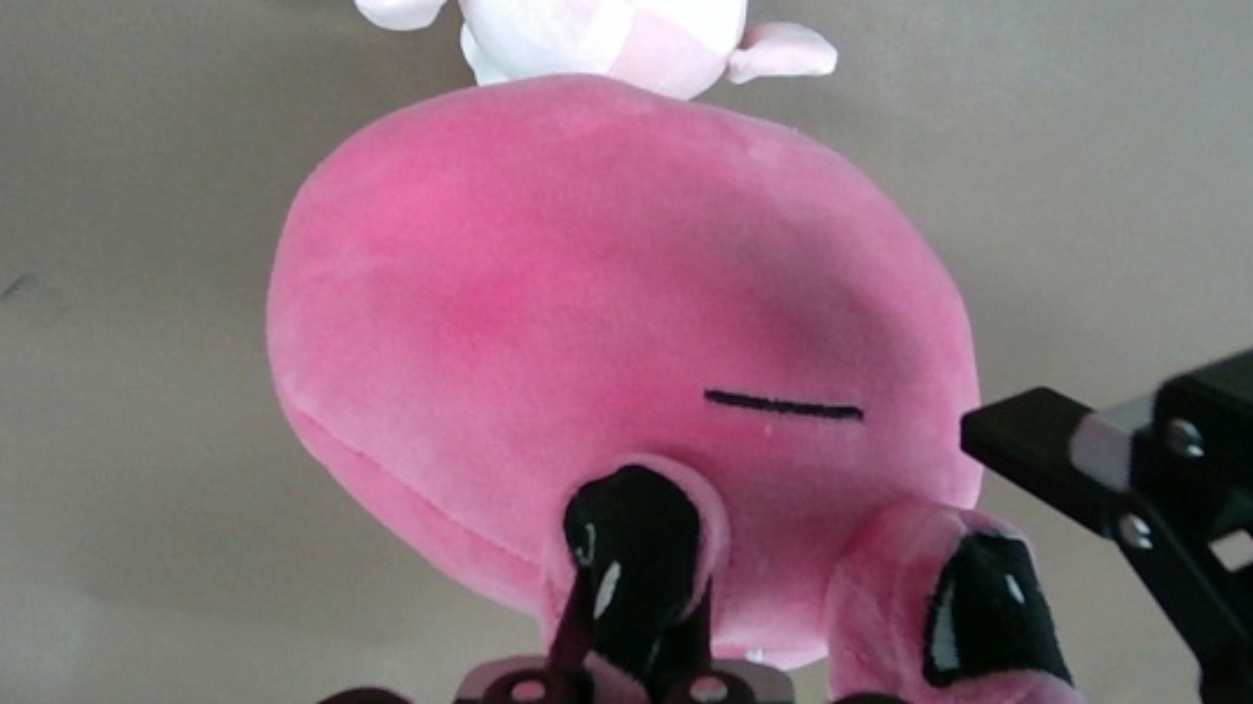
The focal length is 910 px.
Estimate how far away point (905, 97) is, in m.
0.501
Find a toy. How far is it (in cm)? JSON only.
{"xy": [604, 328], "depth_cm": 17.8}
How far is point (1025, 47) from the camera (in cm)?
50.6
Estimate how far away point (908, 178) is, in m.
0.519
